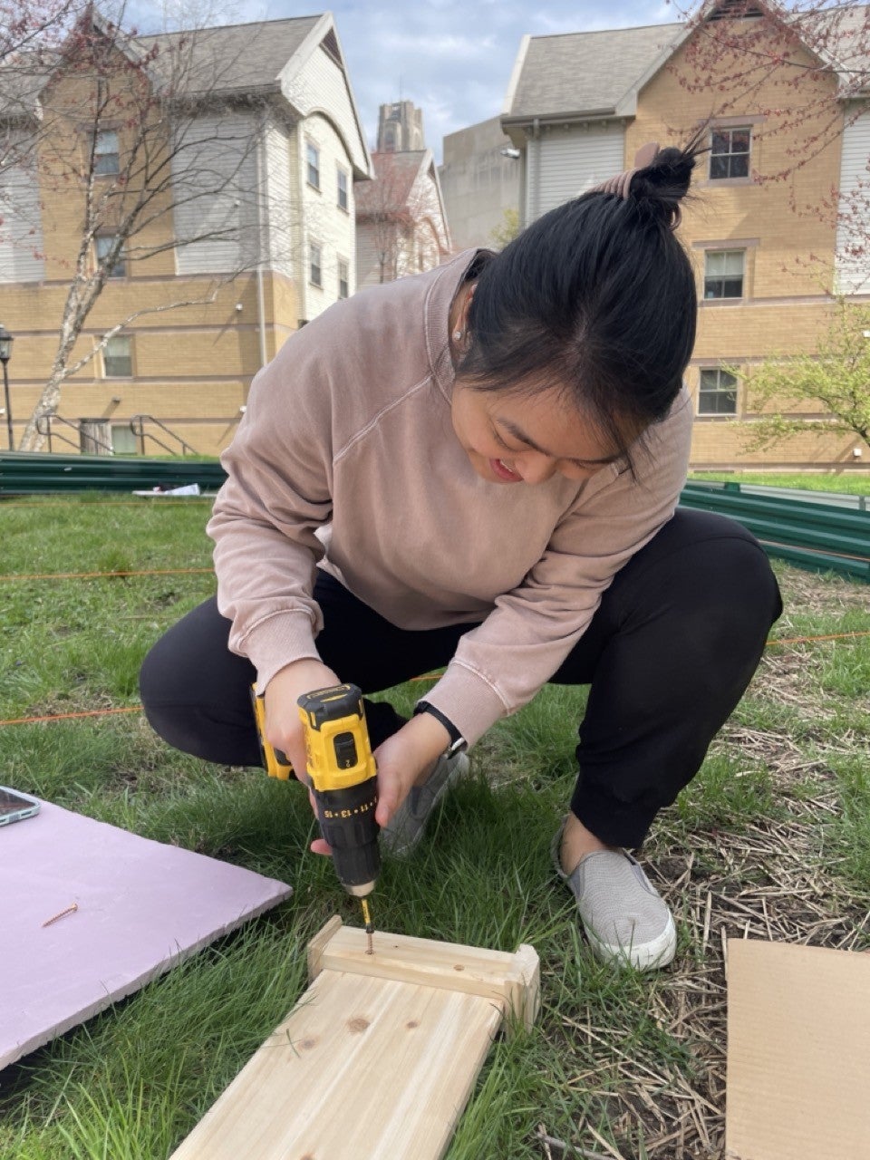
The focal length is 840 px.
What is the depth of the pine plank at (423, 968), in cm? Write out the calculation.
Edge pixels: (307, 944), (539, 998)
True size ≈ 38.9 cm
Size in pixels = √((539 − 307)² + (998 − 944)²) = 238 px
Depth = focal length × true size / size in pixels = 840 × 38.9 / 238 = 137.3 cm
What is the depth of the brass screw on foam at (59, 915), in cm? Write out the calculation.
Edge pixels: (41, 927), (78, 905)
True size ≈ 7.7 cm
Size in pixels = √((78 − 41)² + (927 − 905)²) = 43 px
Depth = focal length × true size / size in pixels = 840 × 7.7 / 43 = 150.4 cm
